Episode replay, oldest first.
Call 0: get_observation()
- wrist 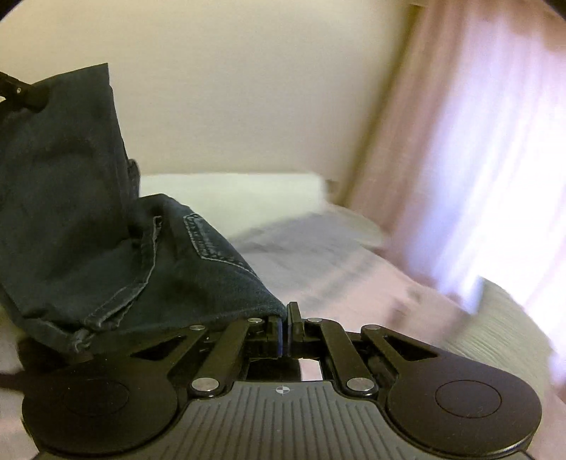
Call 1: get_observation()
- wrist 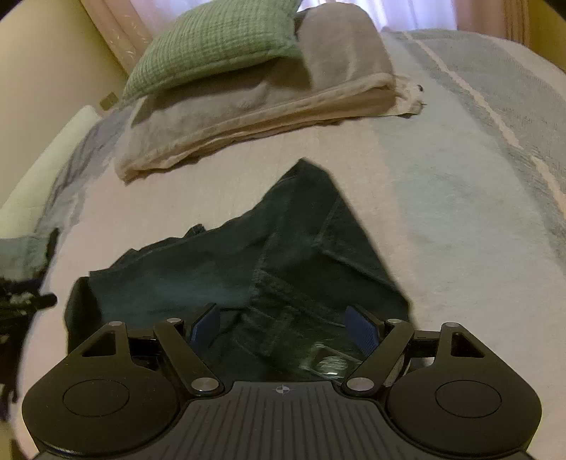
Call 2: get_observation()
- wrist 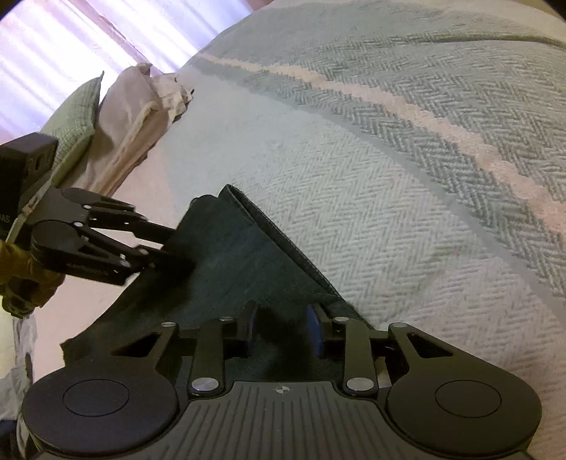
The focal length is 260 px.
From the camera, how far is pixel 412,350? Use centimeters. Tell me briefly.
I'd estimate 7cm.
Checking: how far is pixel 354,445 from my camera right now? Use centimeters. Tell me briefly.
I'd estimate 4cm.
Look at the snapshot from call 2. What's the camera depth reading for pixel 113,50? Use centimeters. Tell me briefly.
The camera is 100cm from pixel 113,50.
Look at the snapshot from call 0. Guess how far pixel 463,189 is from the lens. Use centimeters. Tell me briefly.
Looks like 122cm.
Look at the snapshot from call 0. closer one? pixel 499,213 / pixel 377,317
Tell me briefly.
I'd say pixel 377,317.
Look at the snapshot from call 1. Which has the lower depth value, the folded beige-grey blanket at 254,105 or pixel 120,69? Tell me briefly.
Closer: the folded beige-grey blanket at 254,105
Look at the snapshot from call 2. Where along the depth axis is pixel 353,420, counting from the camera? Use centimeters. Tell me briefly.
Roughly 4cm.
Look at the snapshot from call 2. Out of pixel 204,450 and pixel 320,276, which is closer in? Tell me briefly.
The closer one is pixel 204,450.
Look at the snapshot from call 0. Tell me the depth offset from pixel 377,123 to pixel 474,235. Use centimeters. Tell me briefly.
Looks like -27cm.
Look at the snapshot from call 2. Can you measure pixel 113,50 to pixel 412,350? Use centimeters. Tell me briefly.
It comes to 175cm.
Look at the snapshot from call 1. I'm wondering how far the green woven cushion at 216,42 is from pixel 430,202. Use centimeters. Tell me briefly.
Somewhere around 47cm.
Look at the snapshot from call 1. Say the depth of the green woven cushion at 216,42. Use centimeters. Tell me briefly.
Around 40cm.
